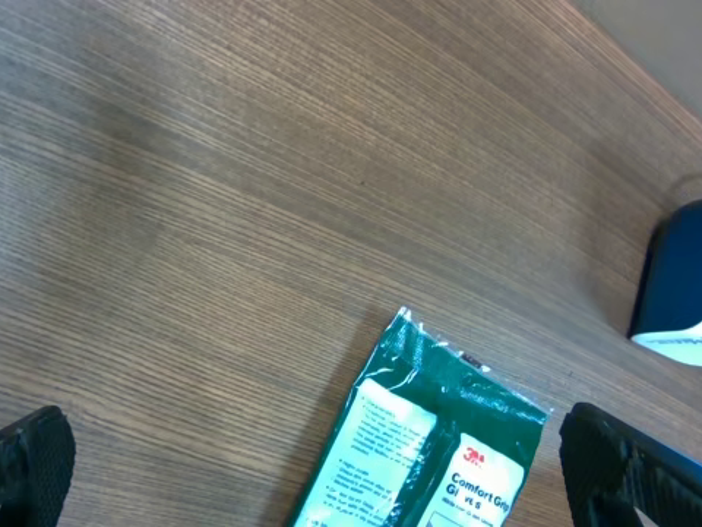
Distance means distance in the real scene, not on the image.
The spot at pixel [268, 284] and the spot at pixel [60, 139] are 12.3 centimetres apart.
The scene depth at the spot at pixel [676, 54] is 38.4 centimetres.
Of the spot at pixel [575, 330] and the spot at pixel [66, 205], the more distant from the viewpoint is the spot at pixel [575, 330].
